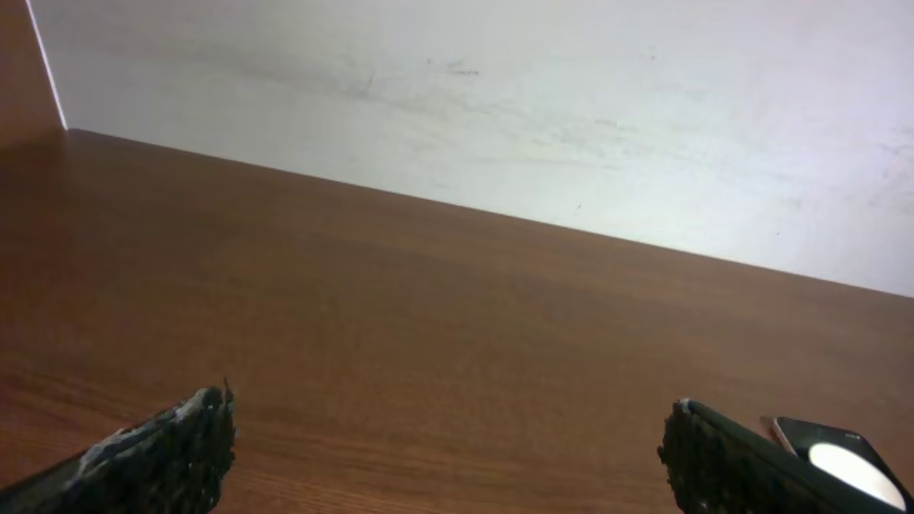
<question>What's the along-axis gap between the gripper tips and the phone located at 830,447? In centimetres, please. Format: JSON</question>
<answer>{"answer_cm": 17.8}</answer>
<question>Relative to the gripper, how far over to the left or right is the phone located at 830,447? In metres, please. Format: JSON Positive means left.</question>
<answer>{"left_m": -0.282}</answer>
